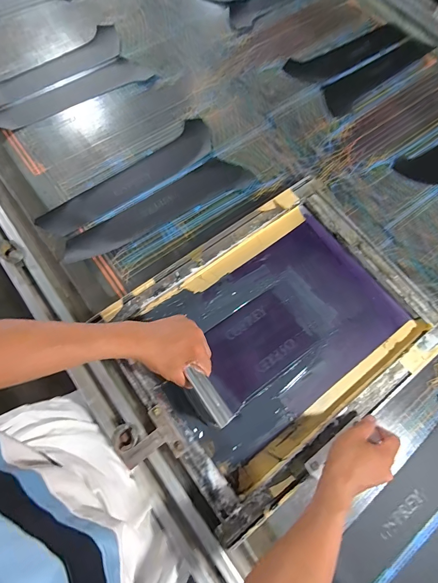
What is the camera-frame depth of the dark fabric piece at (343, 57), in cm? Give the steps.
Edges: (289, 75), (404, 34)
Physical size parallel to the image plane ≈ 33.9 cm
Apparent size = √((404 - 289)² + (75 - 34)²) = 122 px
Focal length ≈ 320 px
Distance = focal length × physical size / apparent size = 320 × 33.9 / 122 = 88.9 cm
